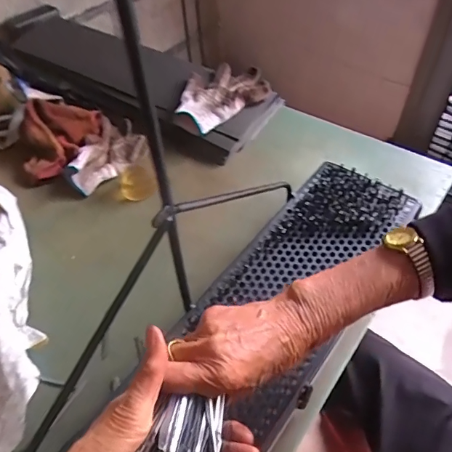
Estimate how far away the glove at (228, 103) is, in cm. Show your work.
Edge pixels: (173, 119), (258, 69)
Real size ≈ 18.4 cm
Size in pixels = √((258 − 173)² + (119 − 69)²) = 99 px
Focal length ≈ 420 px
Depth = focal length × real size ÷ size in pixels = 420 × 18.4 ÷ 99 = 78.1 cm
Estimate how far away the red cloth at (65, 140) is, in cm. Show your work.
Edge pixels: (37, 98), (37, 181)
Real size ≈ 14.6 cm
Size in pixels = 181 − 98 = 83 px
Depth = focal length × real size ÷ size in pixels = 420 × 14.6 ÷ 83 = 73.9 cm
